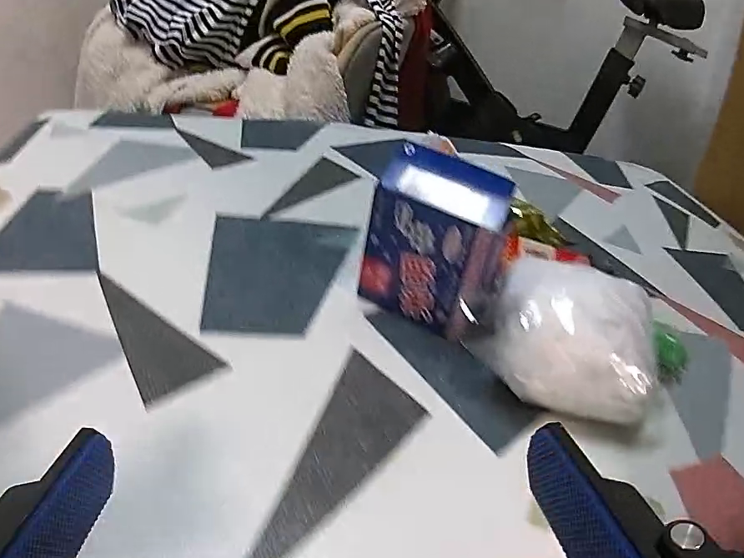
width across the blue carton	8.2 cm
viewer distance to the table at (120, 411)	24.5 cm
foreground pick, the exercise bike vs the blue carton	The blue carton
